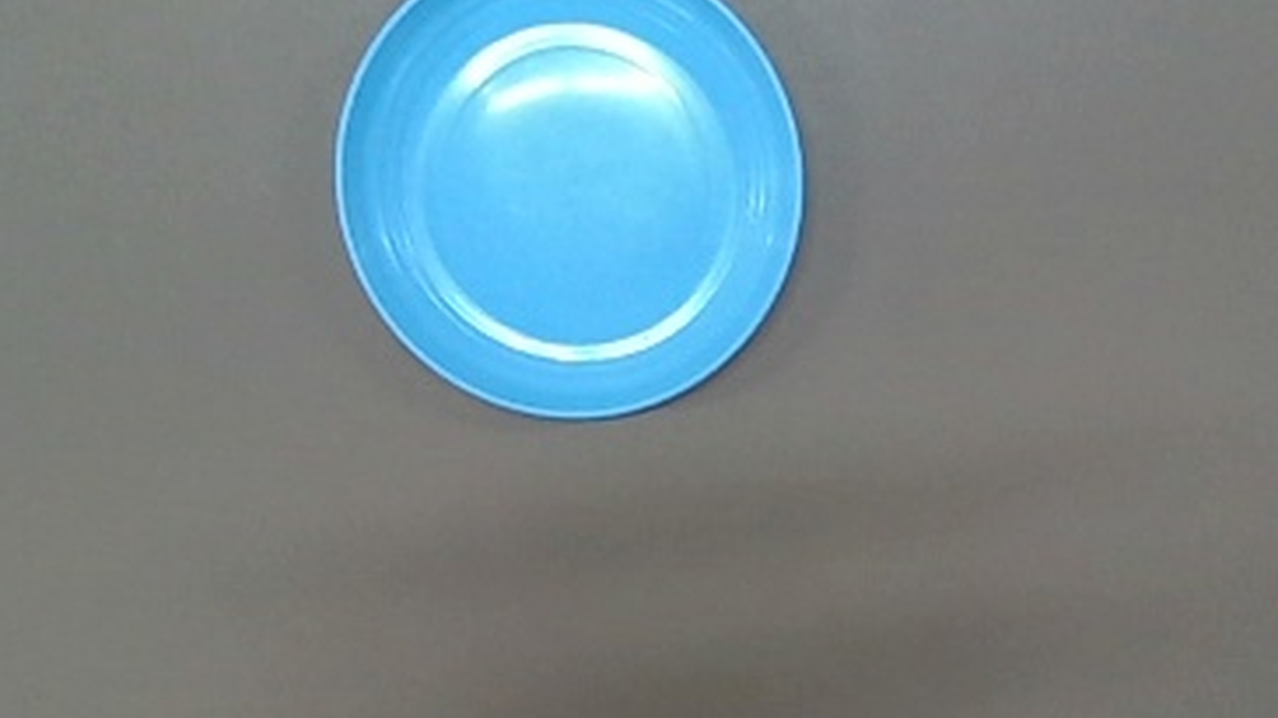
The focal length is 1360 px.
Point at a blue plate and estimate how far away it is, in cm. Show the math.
Pixel: (565, 138)
Edges: (337, 178), (800, 178)
Size in pixels = 800 - 337 = 463 px
Physical size: about 19.7 cm
Distance = focal length * physical size / size in pixels = 1360 * 19.7 / 463 = 57.9 cm
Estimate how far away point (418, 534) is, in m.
0.636
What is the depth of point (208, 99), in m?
0.584
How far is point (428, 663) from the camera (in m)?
0.652
